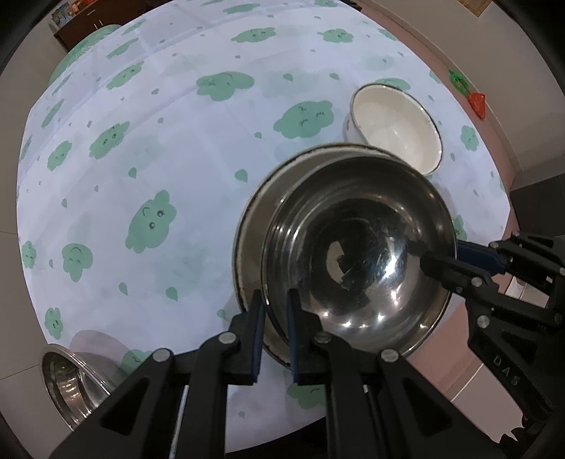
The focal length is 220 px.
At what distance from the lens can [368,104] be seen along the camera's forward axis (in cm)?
18.6

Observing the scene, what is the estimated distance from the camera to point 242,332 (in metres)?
0.086

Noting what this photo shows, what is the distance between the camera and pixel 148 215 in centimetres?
18.2

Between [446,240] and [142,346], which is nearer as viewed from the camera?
[446,240]

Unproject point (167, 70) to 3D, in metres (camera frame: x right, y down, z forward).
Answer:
(-0.146, -0.230, 0.193)

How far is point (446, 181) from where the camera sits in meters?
0.200

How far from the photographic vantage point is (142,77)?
0.625 ft

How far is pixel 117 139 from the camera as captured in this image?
18.3cm

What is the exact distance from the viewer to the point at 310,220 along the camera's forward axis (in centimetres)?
13.1

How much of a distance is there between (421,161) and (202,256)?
24.1 cm

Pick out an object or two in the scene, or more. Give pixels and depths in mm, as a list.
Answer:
- white enamel bowl (396, 127): 202 mm
- shiny steel bowl (353, 247): 144 mm
- cloud-print cloth (141, 141): 185 mm
- larger metal dish (251, 247): 120 mm

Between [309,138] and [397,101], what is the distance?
111 mm

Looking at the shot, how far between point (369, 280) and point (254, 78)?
241mm

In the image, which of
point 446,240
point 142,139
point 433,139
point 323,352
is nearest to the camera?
point 323,352

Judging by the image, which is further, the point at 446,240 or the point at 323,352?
the point at 446,240

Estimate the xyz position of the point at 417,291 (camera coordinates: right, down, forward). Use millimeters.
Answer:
(102, 36, 129)

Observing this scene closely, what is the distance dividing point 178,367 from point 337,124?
0.784 ft

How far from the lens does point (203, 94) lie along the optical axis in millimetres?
193
